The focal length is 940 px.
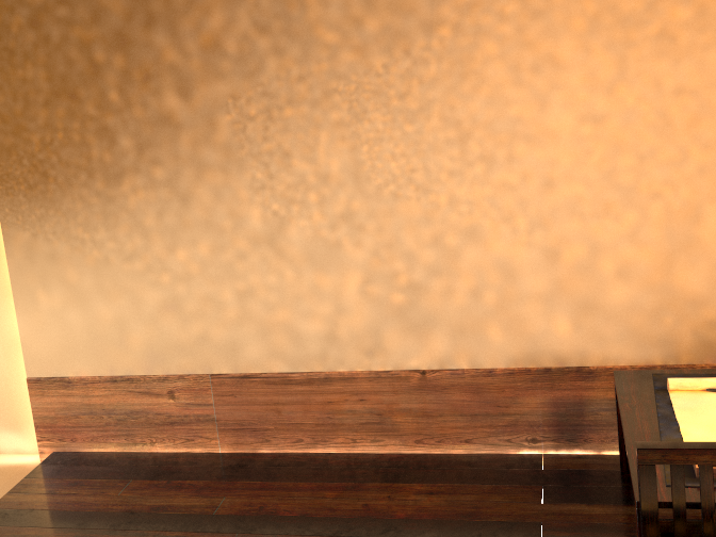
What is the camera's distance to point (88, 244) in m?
3.61

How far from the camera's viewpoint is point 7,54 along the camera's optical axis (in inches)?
137

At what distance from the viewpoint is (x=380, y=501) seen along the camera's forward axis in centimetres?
322

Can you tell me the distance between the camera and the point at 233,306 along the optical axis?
356 centimetres

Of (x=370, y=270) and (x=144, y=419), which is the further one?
(x=144, y=419)

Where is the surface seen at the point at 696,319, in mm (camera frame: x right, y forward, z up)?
(1116, 3237, -163)

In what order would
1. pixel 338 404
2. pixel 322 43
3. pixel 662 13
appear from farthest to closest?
1. pixel 338 404
2. pixel 322 43
3. pixel 662 13

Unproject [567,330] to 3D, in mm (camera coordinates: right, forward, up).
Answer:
(716, 3331, -210)

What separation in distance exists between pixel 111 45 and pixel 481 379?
71.2 inches

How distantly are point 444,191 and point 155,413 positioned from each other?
4.76 feet

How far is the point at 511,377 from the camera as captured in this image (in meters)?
3.40

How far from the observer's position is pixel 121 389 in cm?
373

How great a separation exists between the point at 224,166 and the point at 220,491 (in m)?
1.16

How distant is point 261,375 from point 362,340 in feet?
1.38

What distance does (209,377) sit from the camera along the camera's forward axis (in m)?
3.64

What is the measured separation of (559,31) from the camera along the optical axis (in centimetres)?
308

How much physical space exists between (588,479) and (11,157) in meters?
2.41

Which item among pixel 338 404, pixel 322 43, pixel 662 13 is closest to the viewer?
pixel 662 13

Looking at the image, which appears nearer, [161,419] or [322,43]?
[322,43]

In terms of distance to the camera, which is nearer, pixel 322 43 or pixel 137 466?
pixel 322 43

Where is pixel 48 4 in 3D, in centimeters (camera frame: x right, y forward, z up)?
(-115, 339, 98)

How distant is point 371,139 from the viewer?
3.29 m

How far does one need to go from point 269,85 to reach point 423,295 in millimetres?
927
